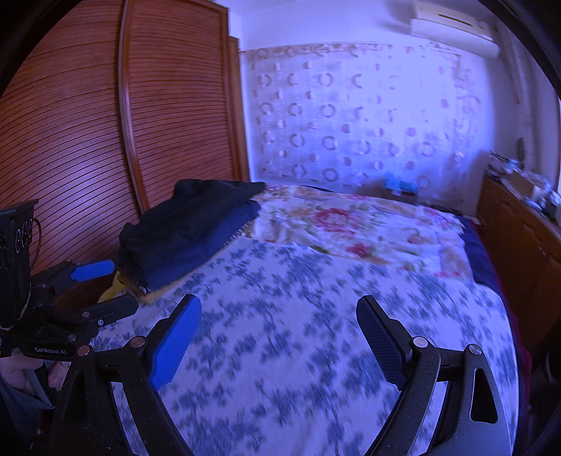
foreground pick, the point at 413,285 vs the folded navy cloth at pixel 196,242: the point at 413,285
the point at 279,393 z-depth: 17.7 cm
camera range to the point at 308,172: 206.4 cm
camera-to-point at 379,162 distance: 171.9 cm
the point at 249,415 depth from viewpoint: 15.5 cm
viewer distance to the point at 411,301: 26.1 cm
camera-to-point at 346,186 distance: 196.4 cm
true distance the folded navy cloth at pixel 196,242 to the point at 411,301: 33.7 cm
